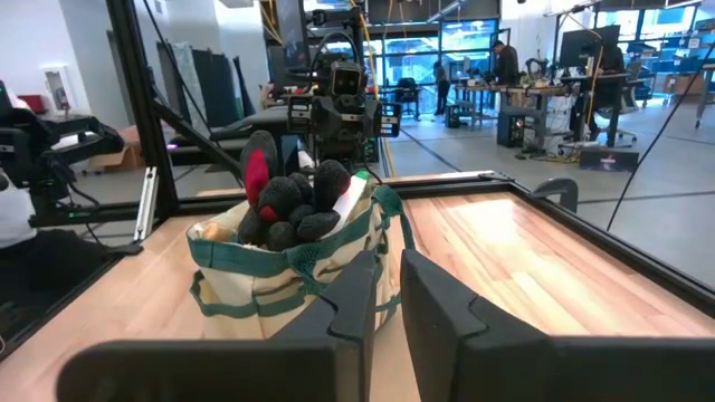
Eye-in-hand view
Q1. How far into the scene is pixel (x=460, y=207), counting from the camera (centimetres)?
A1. Roughly 71.5 centimetres.

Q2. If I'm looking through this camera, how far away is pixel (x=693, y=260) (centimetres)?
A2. Roughly 209.5 centimetres.

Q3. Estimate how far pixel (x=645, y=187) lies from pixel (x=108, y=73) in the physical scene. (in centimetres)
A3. Roughly 590.6 centimetres.

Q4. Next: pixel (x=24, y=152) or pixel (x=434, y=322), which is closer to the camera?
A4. Pixel (x=434, y=322).

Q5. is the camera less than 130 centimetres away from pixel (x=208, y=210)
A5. Yes.

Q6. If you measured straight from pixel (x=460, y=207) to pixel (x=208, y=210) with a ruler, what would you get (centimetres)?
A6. Roughly 51.7 centimetres.

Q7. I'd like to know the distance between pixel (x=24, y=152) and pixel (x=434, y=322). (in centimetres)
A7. Roughly 88.8 centimetres.

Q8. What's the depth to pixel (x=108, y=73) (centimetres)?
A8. Roughly 428.4 centimetres.

